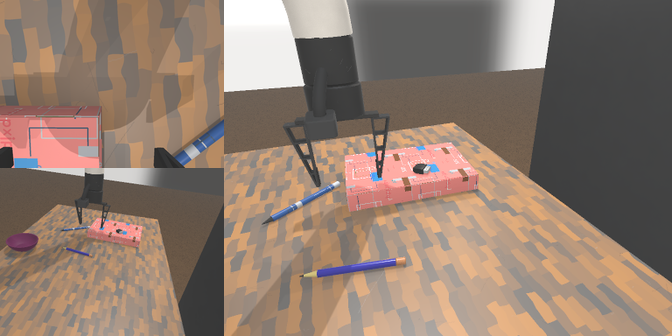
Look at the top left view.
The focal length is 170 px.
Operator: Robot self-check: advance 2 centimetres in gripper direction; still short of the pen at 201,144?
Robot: yes
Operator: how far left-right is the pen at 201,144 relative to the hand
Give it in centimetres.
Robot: right: 8.8 centimetres
